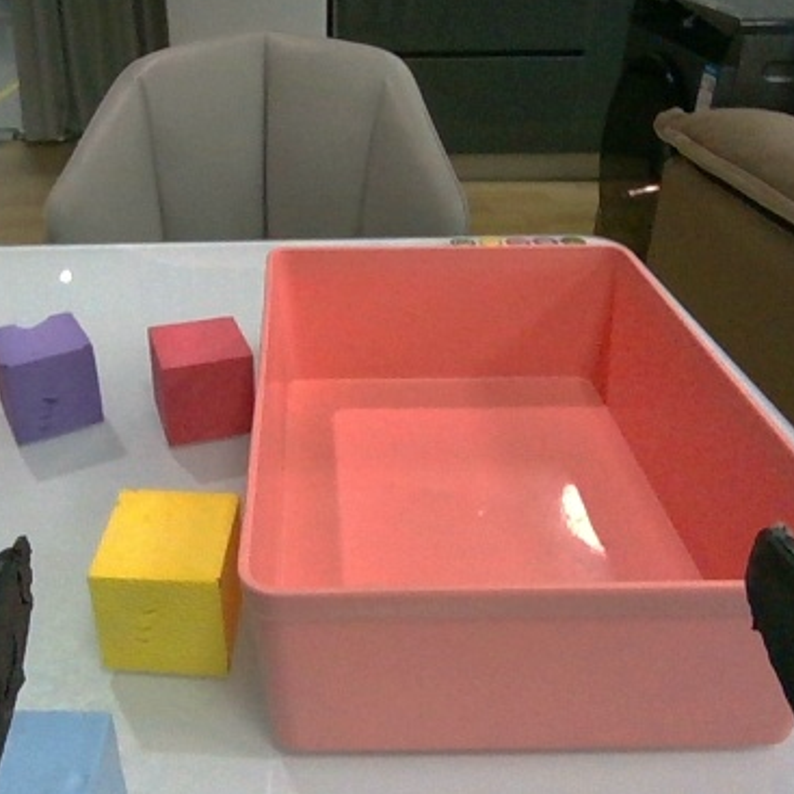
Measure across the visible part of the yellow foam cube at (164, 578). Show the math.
True span ≈ 8.4 cm
Edge pixels: (164, 492), (164, 671)
Span in the image = 671 - 492 = 179 px
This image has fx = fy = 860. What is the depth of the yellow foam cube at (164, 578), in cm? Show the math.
Depth = focal length · true span / span in the image = 860 · 8.4 / 179 = 40.4 cm
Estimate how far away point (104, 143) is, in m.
1.000
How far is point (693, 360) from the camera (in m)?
0.475
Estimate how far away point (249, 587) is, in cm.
31.3
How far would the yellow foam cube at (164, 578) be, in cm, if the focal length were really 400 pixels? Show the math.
Depth = focal length · true span / span in the image = 400 · 8.4 / 179 = 18.8 cm
